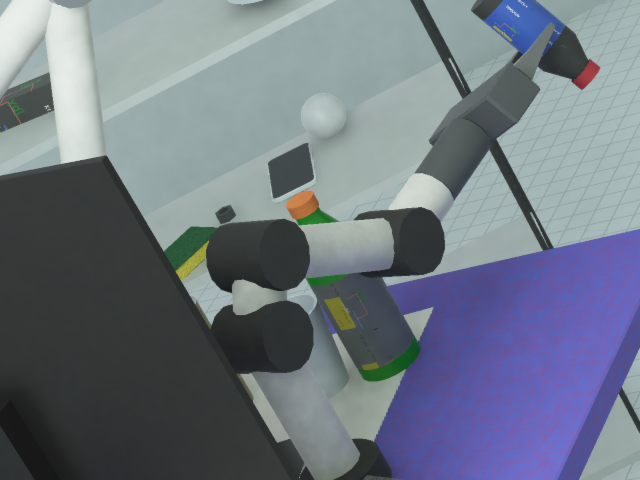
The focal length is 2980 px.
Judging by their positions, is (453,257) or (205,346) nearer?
(205,346)

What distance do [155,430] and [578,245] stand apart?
0.619 m

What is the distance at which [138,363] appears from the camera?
2517 millimetres

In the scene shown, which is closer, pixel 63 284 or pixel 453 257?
pixel 63 284

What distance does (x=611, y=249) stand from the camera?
9.723ft

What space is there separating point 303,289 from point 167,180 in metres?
0.609

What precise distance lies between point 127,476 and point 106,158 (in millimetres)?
357

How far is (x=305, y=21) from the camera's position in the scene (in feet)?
19.144

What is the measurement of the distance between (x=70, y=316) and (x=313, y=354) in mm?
481

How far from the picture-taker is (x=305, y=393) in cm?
272.5

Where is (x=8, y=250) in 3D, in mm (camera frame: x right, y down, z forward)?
(-262, 9, 2507)

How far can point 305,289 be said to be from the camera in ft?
17.807

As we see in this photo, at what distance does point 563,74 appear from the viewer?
118.64 inches

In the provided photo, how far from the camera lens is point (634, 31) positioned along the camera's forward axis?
18.693 ft

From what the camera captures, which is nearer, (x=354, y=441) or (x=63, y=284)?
(x=63, y=284)

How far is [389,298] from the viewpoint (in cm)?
294.3

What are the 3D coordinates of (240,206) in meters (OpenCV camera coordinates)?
(-0.115, -0.049, 4.335)

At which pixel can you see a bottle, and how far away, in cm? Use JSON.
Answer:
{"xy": [360, 309], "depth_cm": 292.2}
